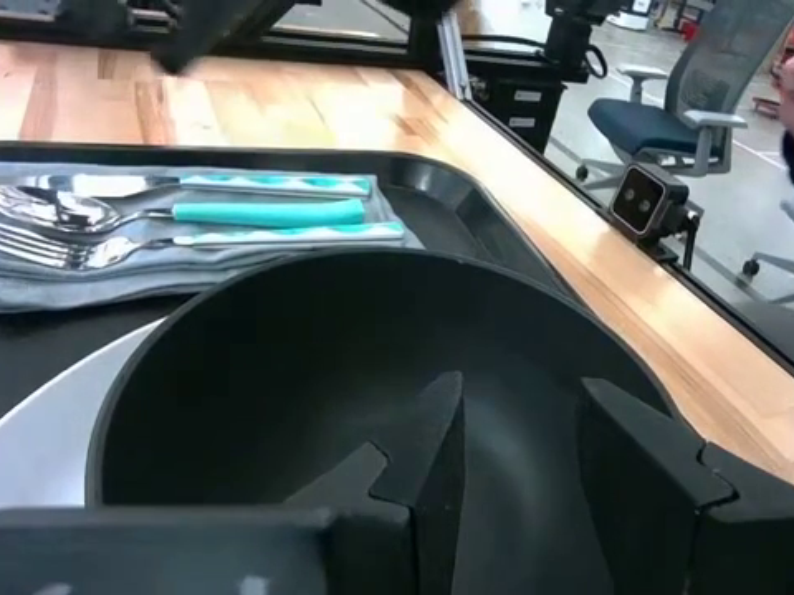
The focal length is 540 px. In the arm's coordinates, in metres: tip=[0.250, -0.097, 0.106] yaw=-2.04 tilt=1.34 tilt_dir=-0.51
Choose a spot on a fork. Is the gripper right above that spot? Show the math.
Fork: at (28, 247)
Where the gripper would land: (460, 589)
Offset right in the image ≈ -0.189 m
Offset up in the image ≈ 0.116 m
Image right, in the arm's axes = (cos(yaw), sin(yaw)) = (cos(-2.04), sin(-2.04)) = (-0.452, -0.892)
Image up, in the arm's axes = (-sin(yaw), cos(yaw)) = (0.892, -0.452)
Move = offset right · image right + offset up · image up = -0.189 · (-0.452, -0.892) + 0.116 · (0.892, -0.452) = (0.189, 0.116) m
New position = tip + move = (0.250, -0.097) + (0.189, 0.116) = (0.439, 0.019) m
Length of the move = √(0.189² + 0.116²) = 0.222 m
Lined up (within 0.02 m)? 0.222 ≥ 0.02, so no
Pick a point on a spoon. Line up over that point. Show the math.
Spoon: at (55, 207)
Where the gripper would land: (460, 589)
Offset right in the image ≈ -0.195 m
Offset up in the image ≈ 0.146 m
Image right, in the arm's axes = (cos(yaw), sin(yaw)) = (cos(-2.04), sin(-2.04)) = (-0.452, -0.892)
Image up, in the arm's axes = (-sin(yaw), cos(yaw)) = (0.892, -0.452)
Move = offset right · image right + offset up · image up = -0.195 · (-0.452, -0.892) + 0.146 · (0.892, -0.452) = (0.218, 0.108) m
New position = tip + move = (0.250, -0.097) + (0.218, 0.108) = (0.468, 0.011) m
Length of the move = √(0.218² + 0.108²) = 0.243 m
Lined up before moving (within 0.02 m)? 0.243 ≥ 0.02, so no
